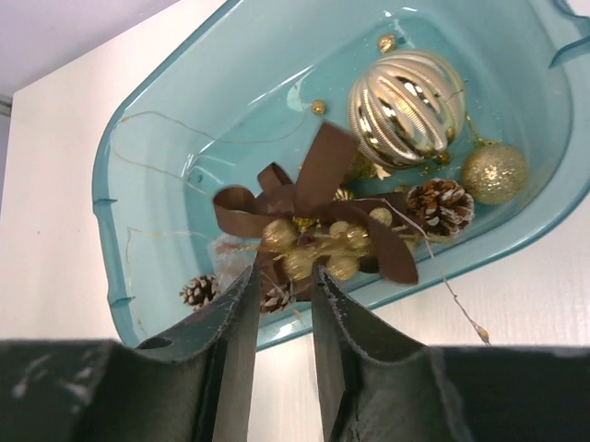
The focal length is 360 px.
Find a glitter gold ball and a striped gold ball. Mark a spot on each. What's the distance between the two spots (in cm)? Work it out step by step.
Glitter gold ball: at (492, 173), depth ~ 21.6 cm
Striped gold ball: at (406, 92), depth ~ 21.1 cm
Difference across the image ~ 7.1 cm
Depth difference = 21.6 - 21.1 = 0.5 cm
Straight-line distance = sqrt(difference across the image**2 + depth difference**2) = sqrt(7.1**2 + 0.5**2) = 7.1 cm
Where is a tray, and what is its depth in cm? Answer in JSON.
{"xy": [138, 138], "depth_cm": 35.5}
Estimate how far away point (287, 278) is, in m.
0.171
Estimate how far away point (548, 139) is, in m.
0.179
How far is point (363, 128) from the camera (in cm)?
22.8
